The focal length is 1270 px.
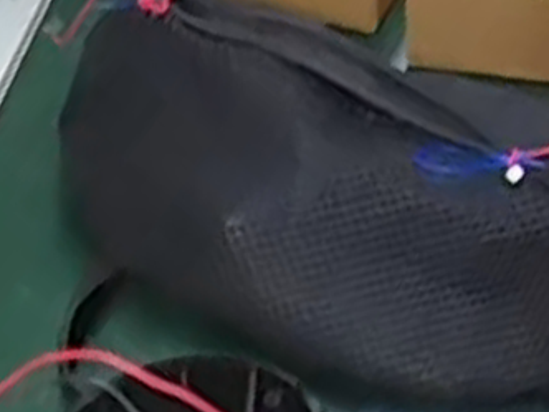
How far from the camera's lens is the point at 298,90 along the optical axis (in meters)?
0.48

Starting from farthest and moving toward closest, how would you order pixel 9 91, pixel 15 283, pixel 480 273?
pixel 9 91, pixel 15 283, pixel 480 273

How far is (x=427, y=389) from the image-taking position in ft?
1.52

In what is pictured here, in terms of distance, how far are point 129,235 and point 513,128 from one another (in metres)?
0.15

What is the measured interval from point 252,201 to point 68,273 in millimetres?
91

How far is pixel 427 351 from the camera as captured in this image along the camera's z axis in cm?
46.4

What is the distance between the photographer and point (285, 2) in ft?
2.07

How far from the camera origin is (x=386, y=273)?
0.47m

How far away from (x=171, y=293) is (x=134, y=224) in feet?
0.10

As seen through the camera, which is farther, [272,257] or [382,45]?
[382,45]

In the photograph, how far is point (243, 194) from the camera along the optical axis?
47.6cm

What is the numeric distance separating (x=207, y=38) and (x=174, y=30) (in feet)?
0.07

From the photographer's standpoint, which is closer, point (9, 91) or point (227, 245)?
point (227, 245)

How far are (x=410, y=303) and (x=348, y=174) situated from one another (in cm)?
5.3

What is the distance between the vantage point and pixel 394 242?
466 mm

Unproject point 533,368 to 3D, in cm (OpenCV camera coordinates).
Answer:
(9.4, 5.9, 46.2)

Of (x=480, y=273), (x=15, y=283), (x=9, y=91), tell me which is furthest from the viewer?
(x=9, y=91)

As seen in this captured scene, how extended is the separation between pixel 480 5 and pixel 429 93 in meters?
0.11

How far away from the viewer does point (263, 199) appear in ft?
1.56

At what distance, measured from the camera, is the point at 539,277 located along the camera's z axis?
1.522 ft

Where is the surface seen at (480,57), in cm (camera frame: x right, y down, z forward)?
(9.7, -7.0, 59.3)

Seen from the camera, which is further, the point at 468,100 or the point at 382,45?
the point at 382,45

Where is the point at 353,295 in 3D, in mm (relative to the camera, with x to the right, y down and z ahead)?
(29, 33, 467)
